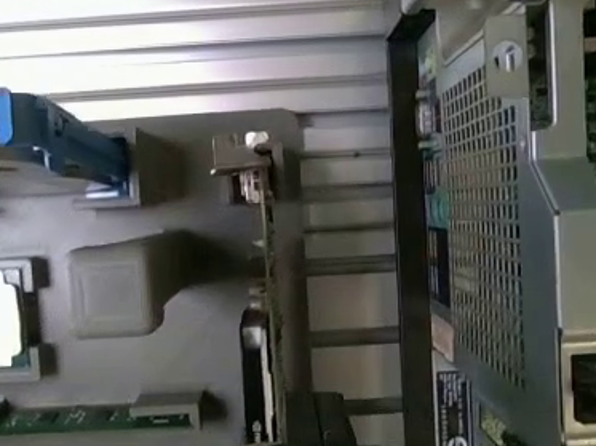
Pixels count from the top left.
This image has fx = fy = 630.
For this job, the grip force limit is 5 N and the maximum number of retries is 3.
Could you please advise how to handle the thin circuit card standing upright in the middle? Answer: Hold it gently by its edges and avoid bending it or touching its components.
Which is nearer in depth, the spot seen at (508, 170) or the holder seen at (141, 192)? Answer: the spot seen at (508, 170)
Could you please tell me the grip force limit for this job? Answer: 5 N
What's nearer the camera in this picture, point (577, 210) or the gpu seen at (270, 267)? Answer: point (577, 210)
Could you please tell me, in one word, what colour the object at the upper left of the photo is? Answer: Blue
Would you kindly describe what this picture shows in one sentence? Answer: A grey holder with several computer parts slotted into it sits on a ridged metal surface, beside a metal chassis with a perforated panel.
